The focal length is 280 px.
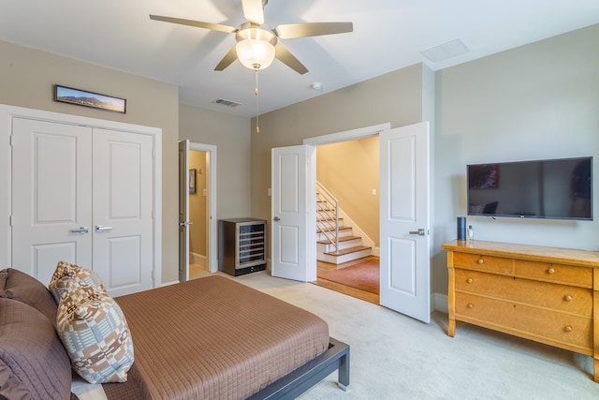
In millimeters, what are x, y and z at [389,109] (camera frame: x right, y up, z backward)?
(1073, 1078, -3312)

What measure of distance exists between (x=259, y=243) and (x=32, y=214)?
296 centimetres

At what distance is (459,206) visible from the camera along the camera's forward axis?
3074mm

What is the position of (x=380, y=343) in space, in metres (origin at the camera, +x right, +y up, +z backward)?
(0.72, -1.28, -2.49)

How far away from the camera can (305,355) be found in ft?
5.23

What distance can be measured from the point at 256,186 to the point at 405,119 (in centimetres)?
298

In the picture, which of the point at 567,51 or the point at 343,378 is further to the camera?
the point at 567,51

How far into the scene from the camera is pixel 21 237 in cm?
273

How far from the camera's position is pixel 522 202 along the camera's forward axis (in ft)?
8.36

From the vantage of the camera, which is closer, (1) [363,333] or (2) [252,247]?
(1) [363,333]

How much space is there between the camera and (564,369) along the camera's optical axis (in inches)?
83.0

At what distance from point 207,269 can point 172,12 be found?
3.92 metres

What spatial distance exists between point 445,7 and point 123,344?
3.01m

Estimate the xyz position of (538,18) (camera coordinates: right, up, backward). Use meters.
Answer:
(1.98, 1.50, -2.31)

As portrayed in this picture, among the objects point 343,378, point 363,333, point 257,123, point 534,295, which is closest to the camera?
point 343,378

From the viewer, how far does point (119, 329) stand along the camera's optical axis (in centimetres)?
119

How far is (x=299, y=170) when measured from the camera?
14.0ft

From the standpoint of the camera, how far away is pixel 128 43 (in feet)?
8.82

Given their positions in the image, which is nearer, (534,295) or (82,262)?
(534,295)

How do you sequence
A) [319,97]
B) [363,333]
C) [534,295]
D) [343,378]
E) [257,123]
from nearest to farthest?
[343,378] → [534,295] → [363,333] → [319,97] → [257,123]

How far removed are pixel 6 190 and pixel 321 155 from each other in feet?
17.9

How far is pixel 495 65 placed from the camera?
9.37 feet

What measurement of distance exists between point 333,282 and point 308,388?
2.65 m
